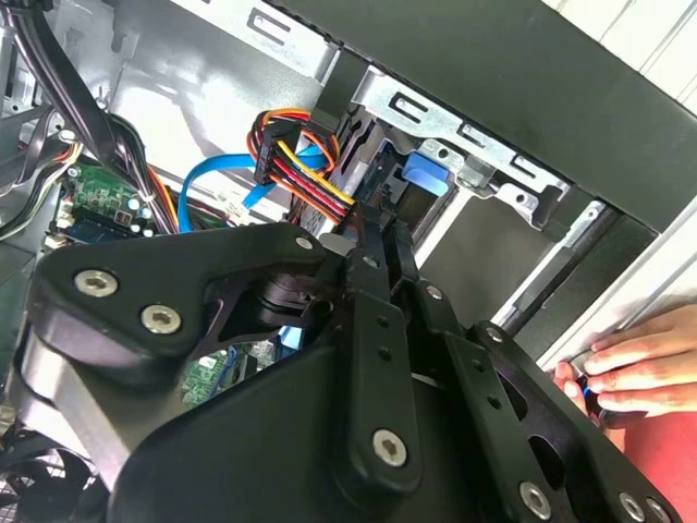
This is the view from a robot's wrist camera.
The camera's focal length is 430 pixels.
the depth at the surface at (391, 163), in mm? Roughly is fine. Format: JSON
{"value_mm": 161}
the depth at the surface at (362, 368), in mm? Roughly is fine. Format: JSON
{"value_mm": 78}
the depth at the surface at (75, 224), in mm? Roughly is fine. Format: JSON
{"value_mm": 295}
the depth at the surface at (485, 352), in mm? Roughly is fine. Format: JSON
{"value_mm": 104}
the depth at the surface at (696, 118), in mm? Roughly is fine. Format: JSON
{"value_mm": 137}
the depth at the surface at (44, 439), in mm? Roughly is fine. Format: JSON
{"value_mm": 343}
